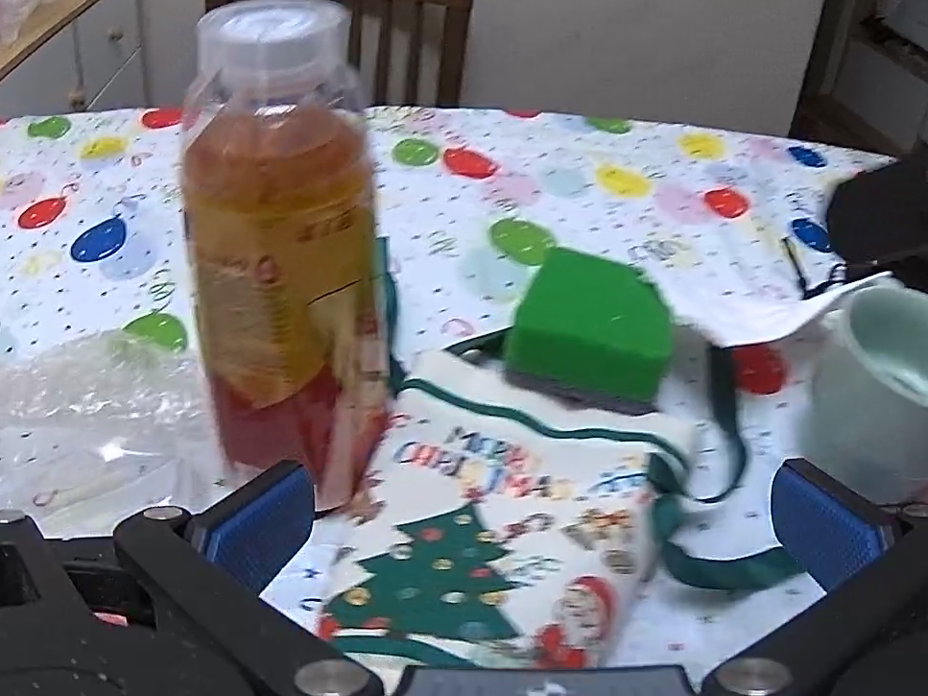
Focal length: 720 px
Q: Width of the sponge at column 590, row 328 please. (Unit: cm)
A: 6.6
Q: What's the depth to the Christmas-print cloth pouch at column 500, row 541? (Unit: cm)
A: 23.1
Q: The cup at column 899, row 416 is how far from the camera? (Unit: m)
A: 0.256
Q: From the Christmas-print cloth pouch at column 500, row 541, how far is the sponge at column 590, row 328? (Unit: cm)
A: 10.0
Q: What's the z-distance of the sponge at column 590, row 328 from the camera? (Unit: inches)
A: 11.6
